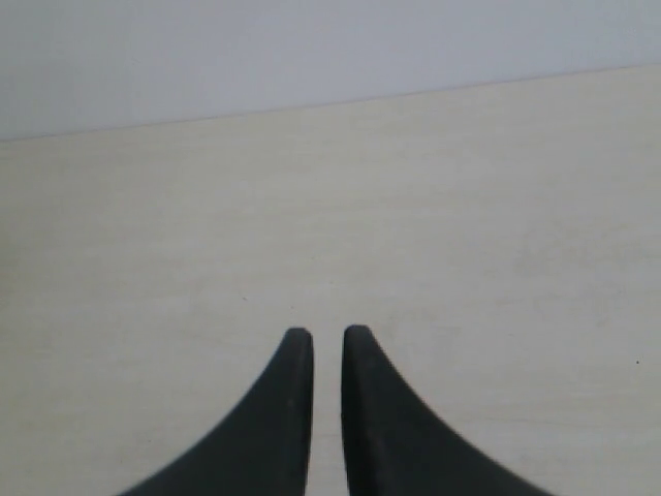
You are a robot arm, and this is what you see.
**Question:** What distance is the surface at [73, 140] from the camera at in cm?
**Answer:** Approximately 68.8 centimeters.

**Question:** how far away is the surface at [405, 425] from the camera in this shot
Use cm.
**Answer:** Approximately 7.7 centimeters.

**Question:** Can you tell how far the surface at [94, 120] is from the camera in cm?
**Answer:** Approximately 69.5 centimeters.

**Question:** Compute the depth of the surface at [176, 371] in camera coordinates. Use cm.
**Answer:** Approximately 34.8 centimeters.

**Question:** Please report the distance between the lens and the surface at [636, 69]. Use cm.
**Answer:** Approximately 62.4 centimeters.

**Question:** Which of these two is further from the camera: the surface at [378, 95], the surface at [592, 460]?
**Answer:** The surface at [378, 95].

